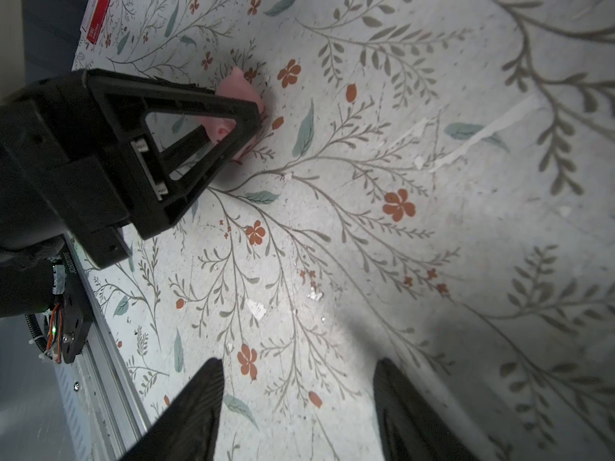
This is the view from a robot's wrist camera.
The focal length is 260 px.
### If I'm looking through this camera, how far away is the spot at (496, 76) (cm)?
10.4 cm

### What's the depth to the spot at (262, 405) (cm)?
15.2 cm

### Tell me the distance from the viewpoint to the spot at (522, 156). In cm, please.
9.8 cm

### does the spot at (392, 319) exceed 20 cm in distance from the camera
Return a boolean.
False

